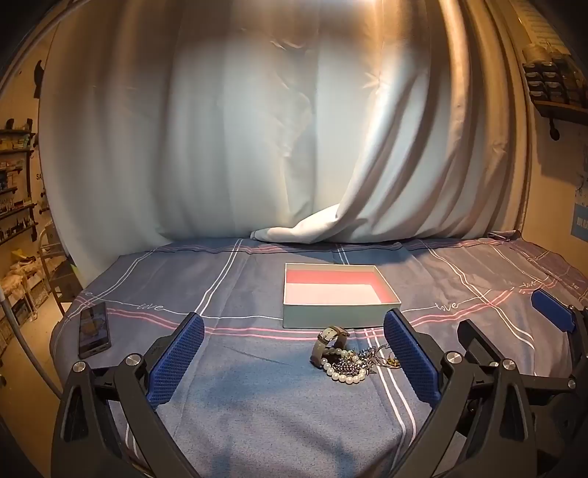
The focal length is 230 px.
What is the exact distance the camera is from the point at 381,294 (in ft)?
1.42

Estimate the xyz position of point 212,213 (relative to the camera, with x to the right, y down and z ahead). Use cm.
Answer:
(-25.2, -10.7, 65.8)

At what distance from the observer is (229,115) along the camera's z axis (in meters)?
0.47

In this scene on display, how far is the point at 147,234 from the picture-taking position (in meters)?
0.65

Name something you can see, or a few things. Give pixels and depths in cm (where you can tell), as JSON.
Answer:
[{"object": "white draped sheet", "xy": [257, 147], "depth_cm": 53.9}, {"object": "grey-strapped watch", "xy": [325, 340], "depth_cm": 26.6}, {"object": "pearl bracelet", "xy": [346, 375]}, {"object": "open pale box", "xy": [336, 315], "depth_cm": 34.9}, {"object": "dark phone", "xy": [94, 331]}, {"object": "blue checked cloth", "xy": [257, 405], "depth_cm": 21.5}]

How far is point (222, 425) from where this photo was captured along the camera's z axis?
0.18m

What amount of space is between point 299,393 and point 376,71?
67.9cm

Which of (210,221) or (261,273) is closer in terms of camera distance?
(261,273)

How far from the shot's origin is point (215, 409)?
0.665 ft

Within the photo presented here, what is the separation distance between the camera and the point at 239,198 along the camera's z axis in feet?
2.08

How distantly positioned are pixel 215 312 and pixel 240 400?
0.21 metres

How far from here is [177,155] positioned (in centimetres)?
51.1

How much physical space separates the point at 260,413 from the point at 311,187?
568 millimetres

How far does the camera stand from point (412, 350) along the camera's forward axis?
7.9 cm

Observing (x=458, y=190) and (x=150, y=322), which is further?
(x=458, y=190)

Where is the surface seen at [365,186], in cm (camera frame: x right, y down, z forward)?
(17.1, -14.7, 50.8)

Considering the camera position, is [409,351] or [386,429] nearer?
[409,351]

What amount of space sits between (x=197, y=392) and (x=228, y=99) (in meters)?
0.58
